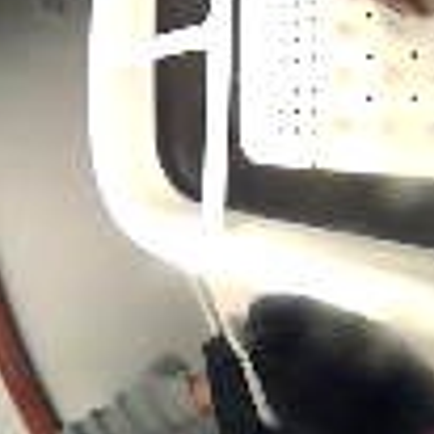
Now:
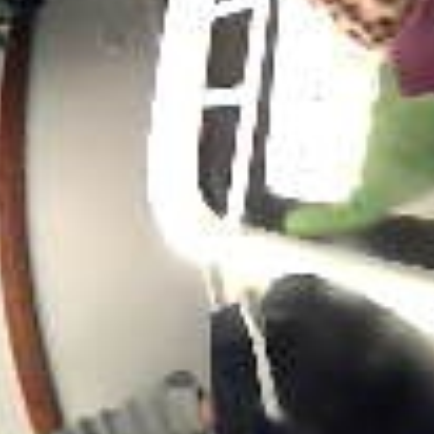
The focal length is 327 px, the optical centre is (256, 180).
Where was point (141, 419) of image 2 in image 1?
[132, 412]
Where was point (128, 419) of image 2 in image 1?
[119, 414]
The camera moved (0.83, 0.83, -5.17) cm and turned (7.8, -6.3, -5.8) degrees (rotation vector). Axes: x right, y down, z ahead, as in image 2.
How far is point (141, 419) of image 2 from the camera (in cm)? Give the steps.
Same point in image 1: (132, 412)
Lens distortion: too large to triangulate
Depth ≈ 39.6 cm
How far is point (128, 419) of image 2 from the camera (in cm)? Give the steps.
Same point in image 1: (119, 414)
Lens distortion: too large to triangulate
Depth ≈ 39.6 cm
